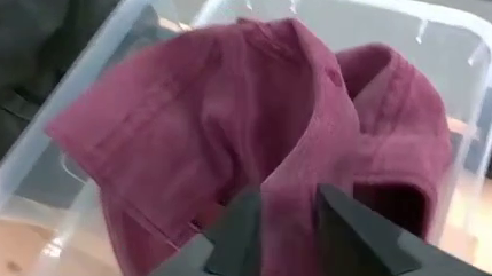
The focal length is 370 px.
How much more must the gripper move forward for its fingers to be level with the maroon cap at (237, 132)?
about 7.8 centimeters

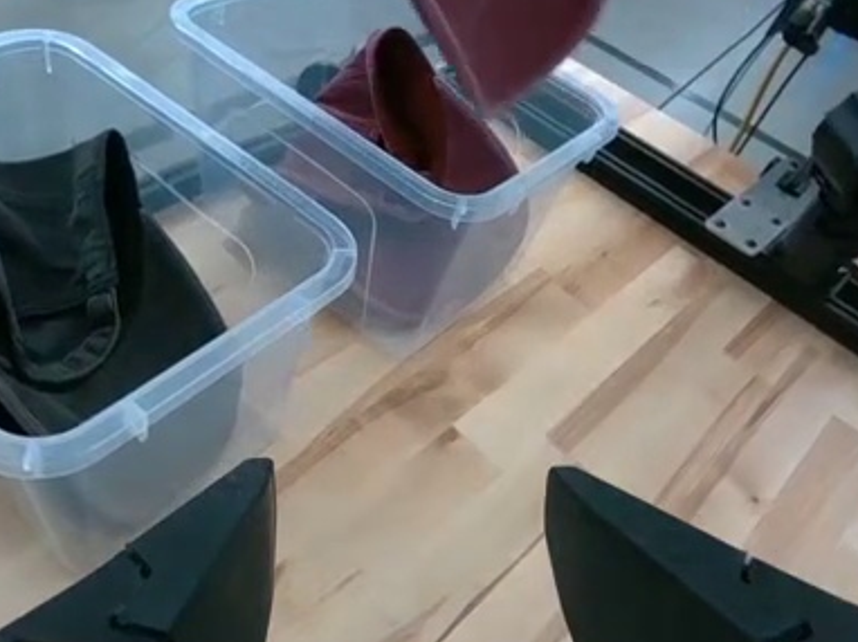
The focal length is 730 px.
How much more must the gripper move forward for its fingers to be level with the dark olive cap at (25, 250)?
about 30.9 centimeters

